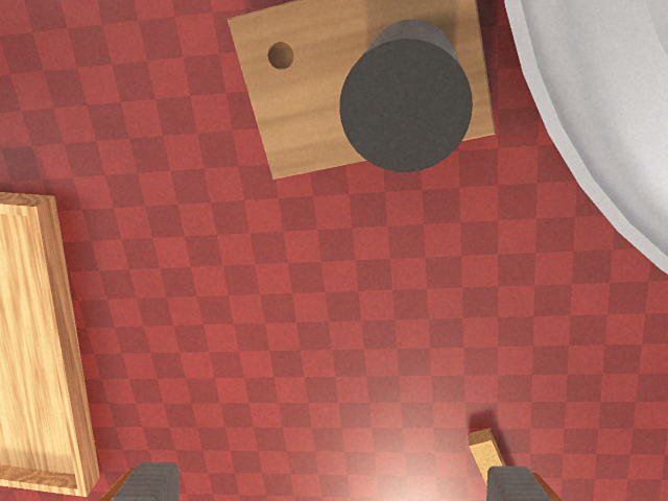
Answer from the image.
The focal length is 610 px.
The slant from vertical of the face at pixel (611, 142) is 50°.
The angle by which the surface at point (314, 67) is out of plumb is 90°.
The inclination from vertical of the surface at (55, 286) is 1°.
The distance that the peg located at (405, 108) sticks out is 6.7 cm.
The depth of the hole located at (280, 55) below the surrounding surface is 0.3 cm.
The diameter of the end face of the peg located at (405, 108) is 2.4 cm.
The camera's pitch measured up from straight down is 25°.
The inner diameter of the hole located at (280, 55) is 0.8 cm.
